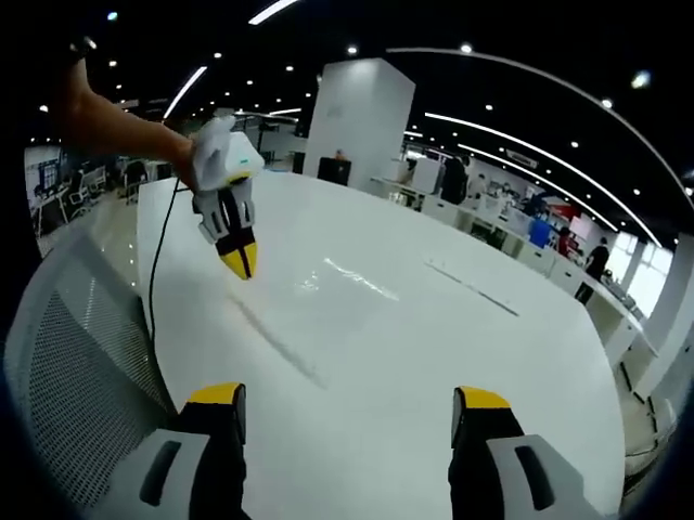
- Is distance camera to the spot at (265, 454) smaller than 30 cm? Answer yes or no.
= Yes
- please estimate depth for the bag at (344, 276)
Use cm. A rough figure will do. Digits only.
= 43
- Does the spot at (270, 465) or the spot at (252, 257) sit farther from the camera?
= spot at (252, 257)
